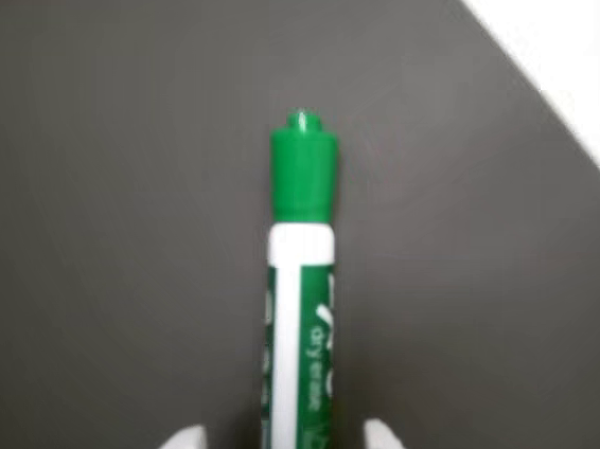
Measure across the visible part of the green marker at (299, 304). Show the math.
Real size ≈ 1.9 cm
Edges: (266, 303), (333, 305)
Size in the image = √((333 - 266)² + (305 - 303)²) = 67 px
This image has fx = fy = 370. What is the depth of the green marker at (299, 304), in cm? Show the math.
Depth = focal length · real size / size in the image = 370 · 1.9 / 67 = 10.5 cm
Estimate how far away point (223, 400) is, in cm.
12.7
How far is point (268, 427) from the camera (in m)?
0.105
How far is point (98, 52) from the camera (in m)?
0.125
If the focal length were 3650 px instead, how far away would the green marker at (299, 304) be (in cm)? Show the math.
Depth = focal length · real size / size in the image = 3650 · 1.9 / 67 = 103.5 cm
